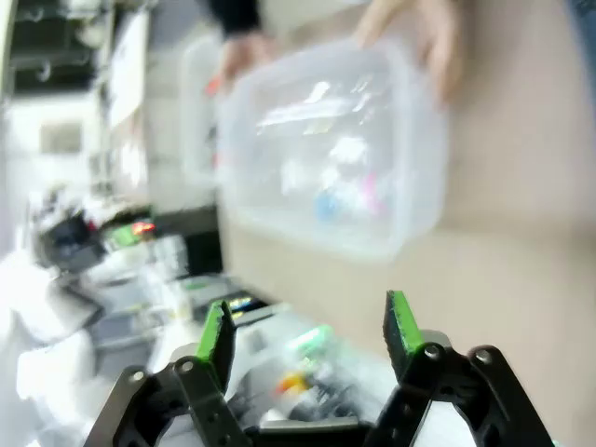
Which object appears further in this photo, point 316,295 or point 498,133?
point 316,295

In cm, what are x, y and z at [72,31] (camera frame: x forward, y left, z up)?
(312.3, 292.8, 257.1)

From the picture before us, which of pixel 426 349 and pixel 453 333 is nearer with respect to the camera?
pixel 426 349

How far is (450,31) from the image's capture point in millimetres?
259

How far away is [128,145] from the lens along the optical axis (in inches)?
75.20

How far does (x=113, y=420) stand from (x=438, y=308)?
43.8 centimetres

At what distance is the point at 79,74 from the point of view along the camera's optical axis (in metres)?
3.431

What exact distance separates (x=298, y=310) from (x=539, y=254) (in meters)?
0.504

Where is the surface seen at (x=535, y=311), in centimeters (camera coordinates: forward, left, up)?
(32.0, -27.8, -9.5)

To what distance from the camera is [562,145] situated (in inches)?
10.57

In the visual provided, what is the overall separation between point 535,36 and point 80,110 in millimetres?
4776

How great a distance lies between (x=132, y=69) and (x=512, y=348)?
2.135 meters

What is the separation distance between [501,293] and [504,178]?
5.46 inches

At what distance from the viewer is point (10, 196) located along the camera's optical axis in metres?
3.298

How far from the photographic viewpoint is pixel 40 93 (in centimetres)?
320.4

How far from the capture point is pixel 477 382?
92 mm

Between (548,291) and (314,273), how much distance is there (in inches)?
16.63

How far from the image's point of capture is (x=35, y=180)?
3.485 metres

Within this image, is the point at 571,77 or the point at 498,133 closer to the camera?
the point at 571,77

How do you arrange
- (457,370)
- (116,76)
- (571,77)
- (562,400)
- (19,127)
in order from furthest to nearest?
(19,127)
(116,76)
(562,400)
(571,77)
(457,370)

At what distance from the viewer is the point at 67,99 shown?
3460 mm

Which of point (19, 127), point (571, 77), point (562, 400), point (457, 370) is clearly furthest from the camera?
point (19, 127)

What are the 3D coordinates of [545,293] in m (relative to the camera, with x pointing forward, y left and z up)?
(0.309, -0.281, -0.073)
